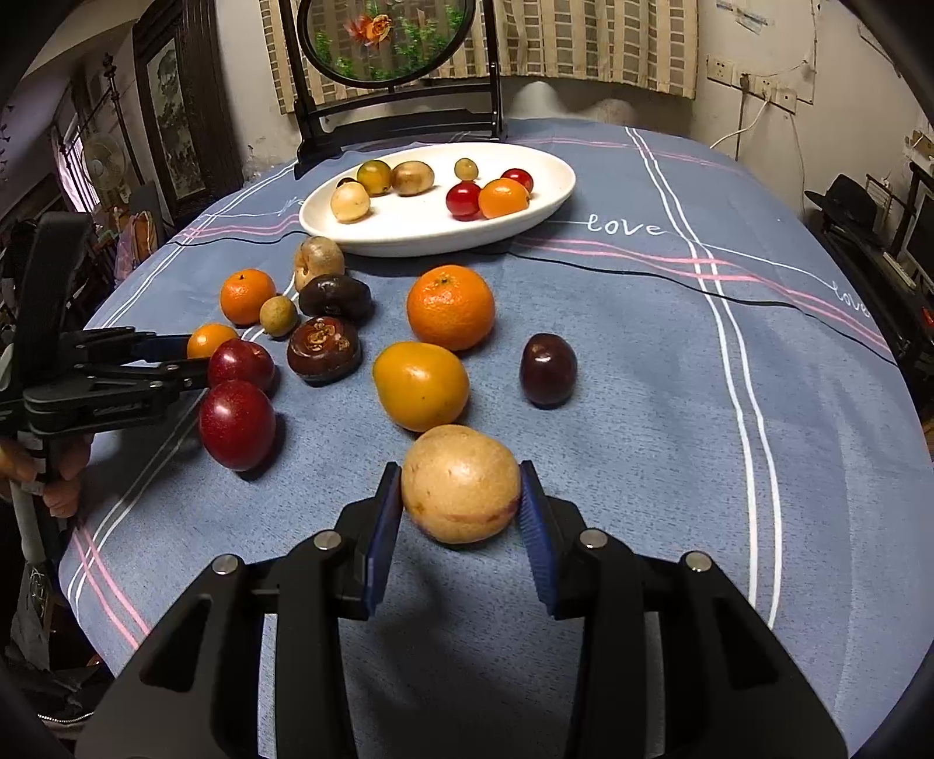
Estimate the true distance between the pale tan fruit at pixel x=319, y=257 and the pale round fruit at pixel x=462, y=486. Answer in a sentence. The distance separating the pale tan fruit at pixel x=319, y=257 and the pale round fruit at pixel x=462, y=486 is roughly 18.5 centimetres.
Width of the pale round fruit at pixel x=462, y=486 please. Answer in a sentence. Width-wise, the pale round fruit at pixel x=462, y=486 comes in at 3.8 centimetres.
How far does the camera sit from the pale round fruit at pixel x=462, y=486? Answer in a sentence. Along the camera's viewing axis, the pale round fruit at pixel x=462, y=486 is 10.1 centimetres out.
